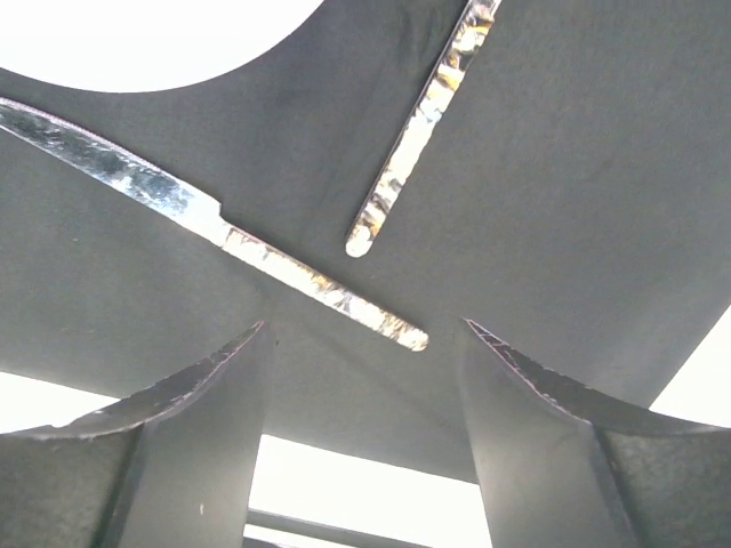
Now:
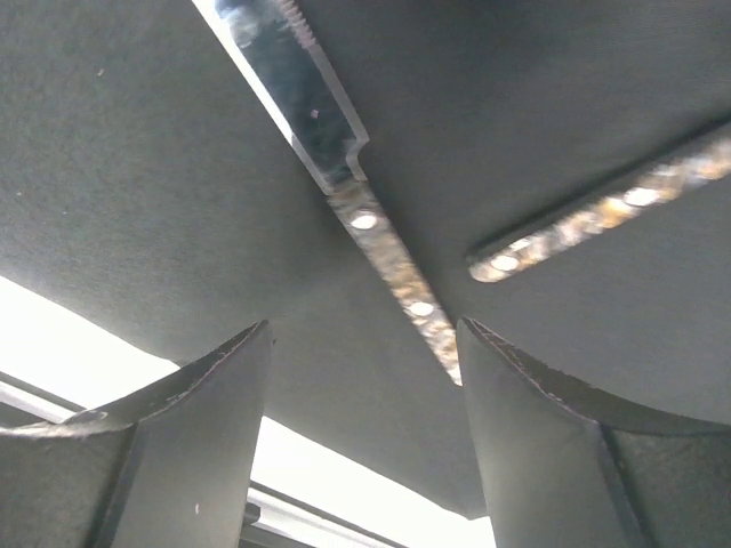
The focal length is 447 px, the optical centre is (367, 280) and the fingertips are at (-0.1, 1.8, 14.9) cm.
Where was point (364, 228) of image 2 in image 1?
[254, 255]
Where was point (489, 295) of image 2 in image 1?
[371, 264]
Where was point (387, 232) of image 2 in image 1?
[270, 251]
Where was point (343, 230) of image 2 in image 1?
[243, 262]
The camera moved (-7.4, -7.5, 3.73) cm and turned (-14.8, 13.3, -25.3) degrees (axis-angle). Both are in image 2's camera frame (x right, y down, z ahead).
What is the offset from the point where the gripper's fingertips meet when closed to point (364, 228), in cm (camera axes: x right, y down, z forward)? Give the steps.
Match in image 1: (254, 255)
Lens distortion: small
Corrected for the turn = (254, 255) rotated by (14.8, -13.3, 25.3) degrees = (179, 50)
Disparity in x = 179 − 364 = -185 px
Pixels from centre = 179 − 367 = -188 px
Depth = (focal length × move right − pixels from centre × move ahead) ÷ disparity = (447 × (-7.4) − (-188) × 3.73) ÷ (-185) = (-3307.8 − (-701.24)) ÷ (-185) = -2606.56 ÷ (-185) = 14.1 cm
Right of the camera = (x − centre x) × depth ÷ focal length = (364 − 367) × 14.1 ÷ 447 = -0.1 cm
Down from the camera = (y − centre y) × depth ÷ focal length = (228 − 280) × 14.1 ÷ 447 = -1.6 cm
From the fingertips = (right, down, depth) − fingertips = (-0.1, -1.6, 14.1) − (-0.1, 1.8, 14.9) = (0.0, -3.4, -0.8) cm
Would the fingertips close on that exact spot? no
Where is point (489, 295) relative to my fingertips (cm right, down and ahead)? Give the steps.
Match in image 1: (371, 264)
Lens distortion: small
Corrected for the turn = (371, 264) rotated by (14.8, -13.3, 25.3) degrees = (300, 126)
Disparity in x = 300 − 489 = -189 px
Pixels from centre = 300 − 367 = -67 px
Depth = (focal length × move right − pixels from centre × move ahead) ÷ disparity = (447 × (-7.4) − (-67) × 3.73) ÷ (-189) = (-3307.8 − (-249.91)) ÷ (-189) = -3057.89 ÷ (-189) = 16.2 cm
Right of the camera = (x − centre x) × depth ÷ focal length = (489 − 367) × 16.2 ÷ 447 = 4.4 cm
Down from the camera = (y − centre y) × depth ÷ focal length = (295 − 280) × 16.2 ÷ 447 = 0.5 cm
From the fingertips = (right, down, depth) − fingertips = (4.4, 0.5, 16.2) − (-0.1, 1.8, 14.9) = (4.5, -1.3, 1.3) cm
Would the fingertips close on that exact spot? no
